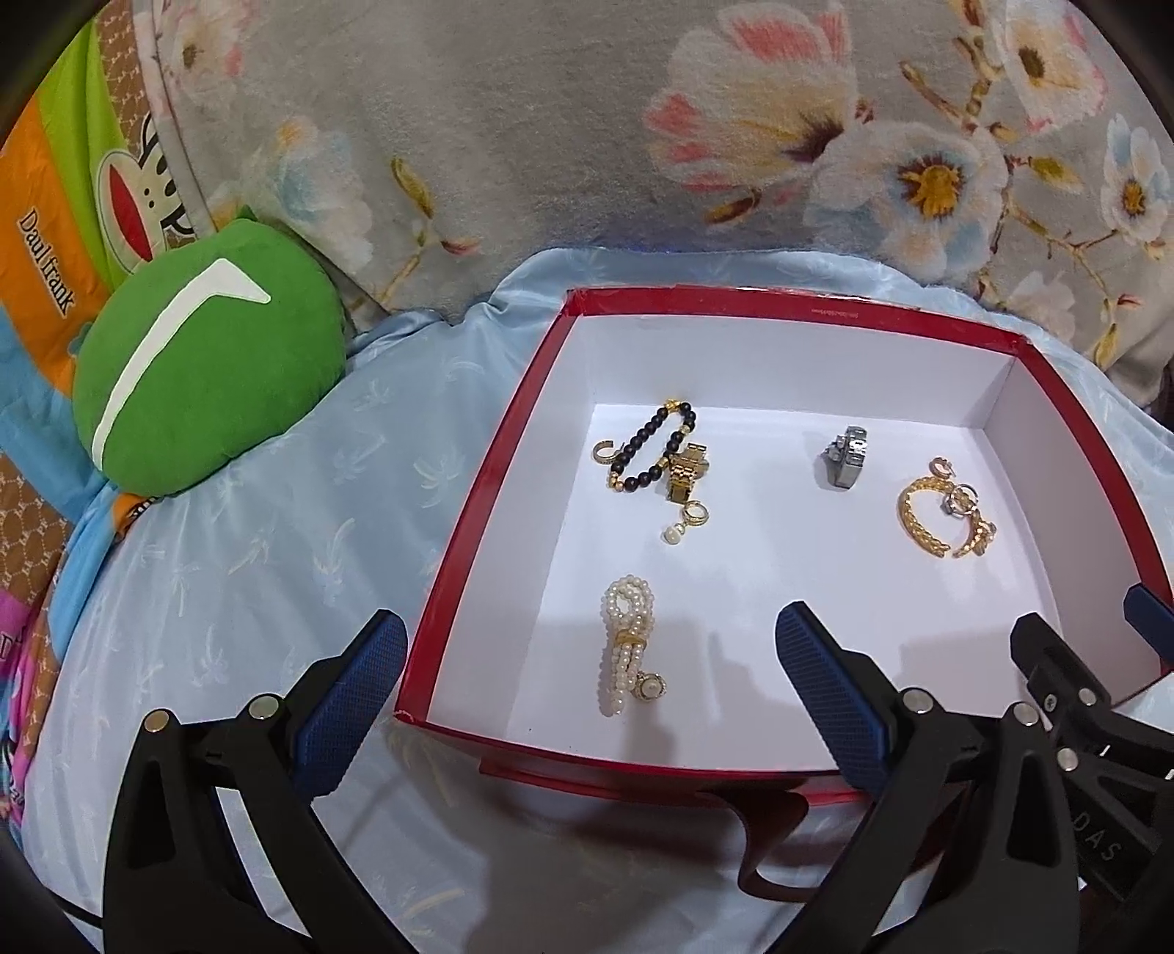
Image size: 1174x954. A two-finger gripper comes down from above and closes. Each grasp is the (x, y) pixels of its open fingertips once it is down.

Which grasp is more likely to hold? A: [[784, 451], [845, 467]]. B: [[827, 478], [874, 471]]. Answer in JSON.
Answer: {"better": "B", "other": "finger_hits_object"}

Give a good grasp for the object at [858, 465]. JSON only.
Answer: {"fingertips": [[817, 464], [870, 460]]}

